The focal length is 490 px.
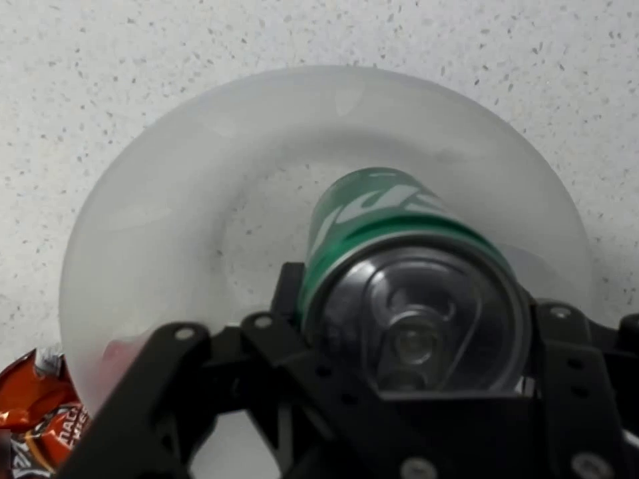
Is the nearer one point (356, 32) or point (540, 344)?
point (540, 344)

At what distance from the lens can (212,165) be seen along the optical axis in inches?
9.02

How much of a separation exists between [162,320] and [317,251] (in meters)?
0.13

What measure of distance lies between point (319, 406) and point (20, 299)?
25.1 centimetres

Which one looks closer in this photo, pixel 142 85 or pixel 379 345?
pixel 379 345

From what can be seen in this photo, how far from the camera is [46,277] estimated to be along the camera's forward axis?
268 millimetres

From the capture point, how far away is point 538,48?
24.4 cm

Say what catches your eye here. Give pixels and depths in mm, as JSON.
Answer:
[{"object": "bowl", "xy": [148, 226], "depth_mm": 230}]

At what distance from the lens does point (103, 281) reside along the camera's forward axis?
231 millimetres

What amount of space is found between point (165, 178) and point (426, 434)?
0.574 ft

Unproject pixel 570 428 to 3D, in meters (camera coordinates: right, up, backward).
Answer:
(0.040, -0.030, -0.080)

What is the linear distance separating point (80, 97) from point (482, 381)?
224 mm

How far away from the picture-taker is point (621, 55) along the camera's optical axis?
0.810 feet

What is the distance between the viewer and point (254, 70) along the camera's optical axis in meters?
0.24

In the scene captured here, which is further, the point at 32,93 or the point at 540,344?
the point at 32,93

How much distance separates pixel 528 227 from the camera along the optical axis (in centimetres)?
22.6

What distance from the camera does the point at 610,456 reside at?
0.244 ft

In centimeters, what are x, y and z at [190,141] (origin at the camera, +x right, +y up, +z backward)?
(-5.9, 4.5, -22.1)
